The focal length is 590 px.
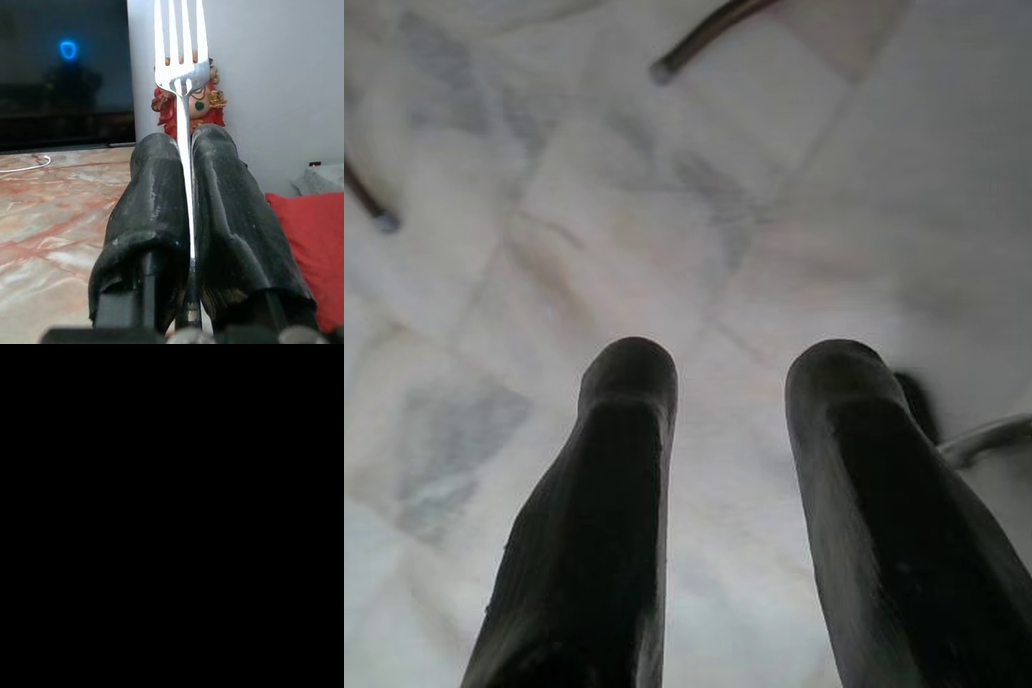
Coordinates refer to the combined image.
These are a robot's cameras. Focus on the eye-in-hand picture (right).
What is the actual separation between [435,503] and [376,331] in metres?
0.241

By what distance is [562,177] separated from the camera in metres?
0.697

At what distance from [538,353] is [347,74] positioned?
488 mm

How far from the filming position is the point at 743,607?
672mm

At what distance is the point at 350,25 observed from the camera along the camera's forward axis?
0.801m

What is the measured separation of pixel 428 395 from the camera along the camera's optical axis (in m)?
0.755

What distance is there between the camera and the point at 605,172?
684 millimetres

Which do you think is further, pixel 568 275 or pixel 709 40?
pixel 568 275

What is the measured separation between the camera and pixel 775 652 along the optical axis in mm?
666

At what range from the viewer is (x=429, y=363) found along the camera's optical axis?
753mm

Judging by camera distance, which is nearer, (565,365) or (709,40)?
(709,40)

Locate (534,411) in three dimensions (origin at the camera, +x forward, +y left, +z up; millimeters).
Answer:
(715, 188, -83)

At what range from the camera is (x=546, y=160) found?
70.2cm

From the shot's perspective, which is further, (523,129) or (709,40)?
(523,129)

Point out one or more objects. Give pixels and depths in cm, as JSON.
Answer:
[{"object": "pale floor", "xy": [515, 260], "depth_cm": 71.5}]

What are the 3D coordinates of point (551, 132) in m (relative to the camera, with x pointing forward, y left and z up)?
(0.700, 0.164, 0.253)

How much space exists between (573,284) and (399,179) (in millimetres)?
293

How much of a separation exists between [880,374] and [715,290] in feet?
1.875
